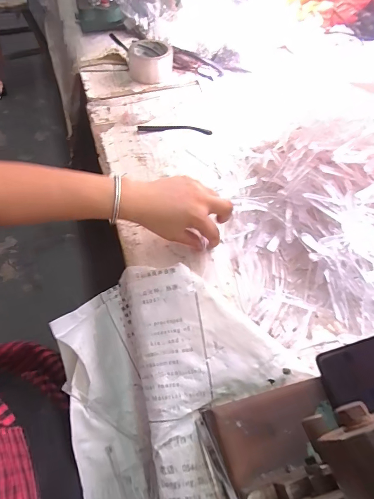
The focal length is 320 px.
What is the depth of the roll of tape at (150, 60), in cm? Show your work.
Endpoints: (127, 62), (173, 62)
Physical size ≈ 11.0 cm
Apparent size = 173 - 127 = 46 px
Depth = focal length · physical size / apparent size = 320 · 11.0 / 46 = 76.5 cm
